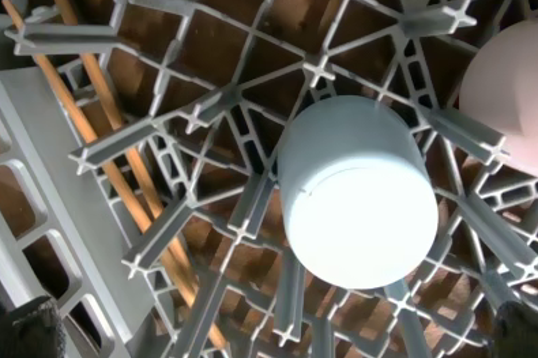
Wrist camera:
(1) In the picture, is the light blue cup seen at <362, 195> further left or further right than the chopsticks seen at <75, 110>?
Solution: right
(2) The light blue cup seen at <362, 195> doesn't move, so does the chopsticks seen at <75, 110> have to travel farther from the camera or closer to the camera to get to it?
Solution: closer
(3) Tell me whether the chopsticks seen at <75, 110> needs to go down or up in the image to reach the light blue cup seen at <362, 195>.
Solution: down
